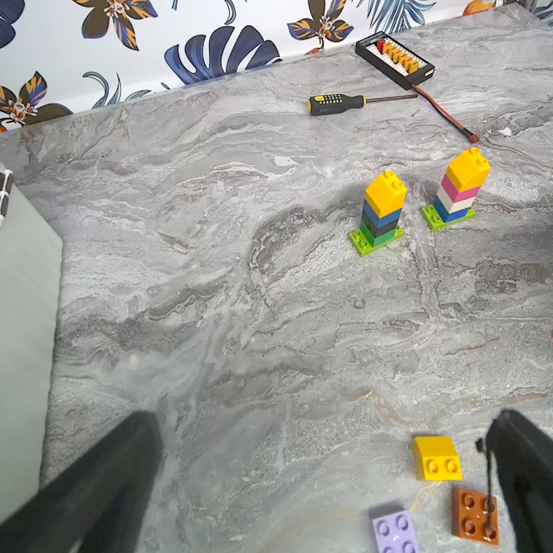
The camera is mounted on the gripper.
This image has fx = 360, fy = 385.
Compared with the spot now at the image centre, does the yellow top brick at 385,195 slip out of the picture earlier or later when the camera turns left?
Earlier
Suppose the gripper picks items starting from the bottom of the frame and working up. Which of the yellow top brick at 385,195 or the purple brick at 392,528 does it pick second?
The yellow top brick
